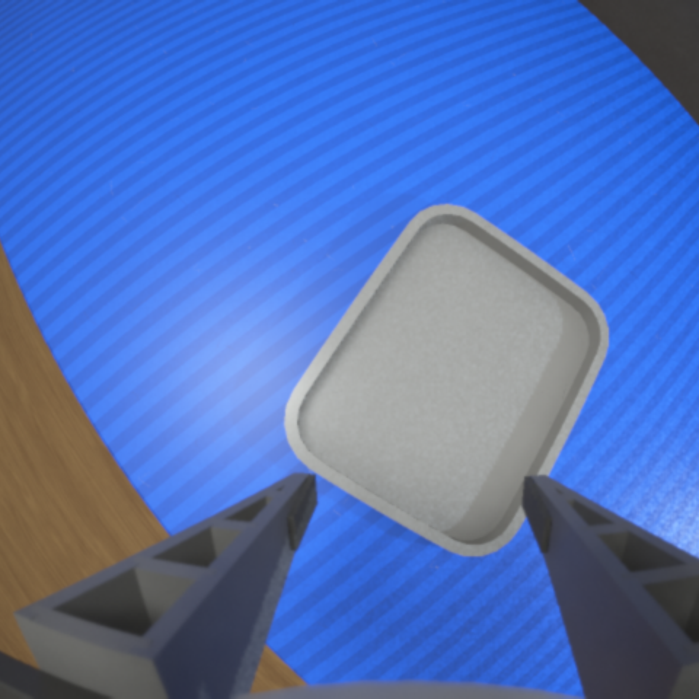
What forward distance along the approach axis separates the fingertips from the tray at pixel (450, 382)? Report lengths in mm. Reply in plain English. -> Counting only the direction the gripper points, the tray at pixel (450, 382) is ahead of the jaw tips by 135 mm.
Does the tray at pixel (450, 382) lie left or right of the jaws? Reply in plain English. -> To reach the tray at pixel (450, 382), the hand has to go right.
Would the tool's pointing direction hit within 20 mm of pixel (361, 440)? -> No.
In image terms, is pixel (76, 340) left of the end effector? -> Yes.
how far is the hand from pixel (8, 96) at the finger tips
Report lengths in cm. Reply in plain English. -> From the fingertips, the distance to pixel (8, 96) comes to 39.2 cm.
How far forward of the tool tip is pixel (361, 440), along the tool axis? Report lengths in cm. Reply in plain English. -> The approach-axis offset between the TCP and pixel (361, 440) is 11.4 cm.
